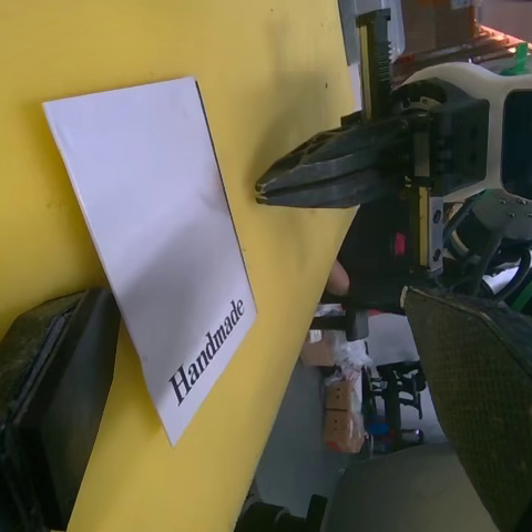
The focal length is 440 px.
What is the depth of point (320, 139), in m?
0.17
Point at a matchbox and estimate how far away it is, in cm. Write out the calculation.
Position in the image: (163, 277)
Edges: (117, 89), (223, 372)
Apparent size = sqrt((223 - 117)^2 + (372 - 89)^2) = 302 px
Actual size: about 8.1 cm
Depth = focal length * actual size / apparent size = 440 * 8.1 / 302 = 11.8 cm
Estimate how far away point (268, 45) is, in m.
0.21
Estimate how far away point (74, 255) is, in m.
0.10
